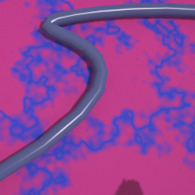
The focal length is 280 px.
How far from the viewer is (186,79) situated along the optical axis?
0.15 m

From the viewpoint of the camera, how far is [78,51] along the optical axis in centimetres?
14.2

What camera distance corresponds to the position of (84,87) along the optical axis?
0.14m

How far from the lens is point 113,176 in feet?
0.42

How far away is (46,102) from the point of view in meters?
0.13

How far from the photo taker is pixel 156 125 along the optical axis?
142 mm
